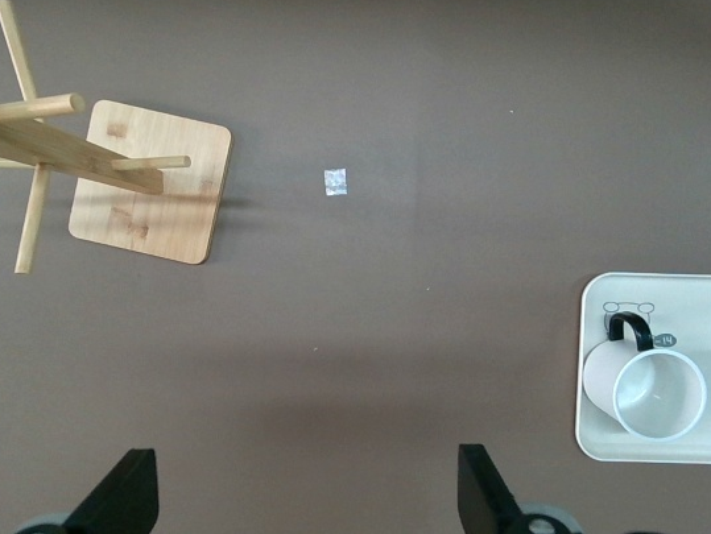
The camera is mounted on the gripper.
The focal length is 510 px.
Compare the rack at column 49, row 141 with the tray at column 695, row 299: which one is closer to the camera?
=> The rack
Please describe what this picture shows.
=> The picture shows a view from above of a grey-brown surface with a wooden stand with pegs on the left, a white mug lying on a pale tray on the right, and two dark gripper fingers at the lower edge.
Find the real distance, not the image one, between the tray at column 695, row 299 and the rack at column 49, row 141. [centimetres]
=> 66.5 cm
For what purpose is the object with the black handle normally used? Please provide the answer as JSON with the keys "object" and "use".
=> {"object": "mug", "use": "holding beverages for drinking"}
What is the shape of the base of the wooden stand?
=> A square with rounded corners.
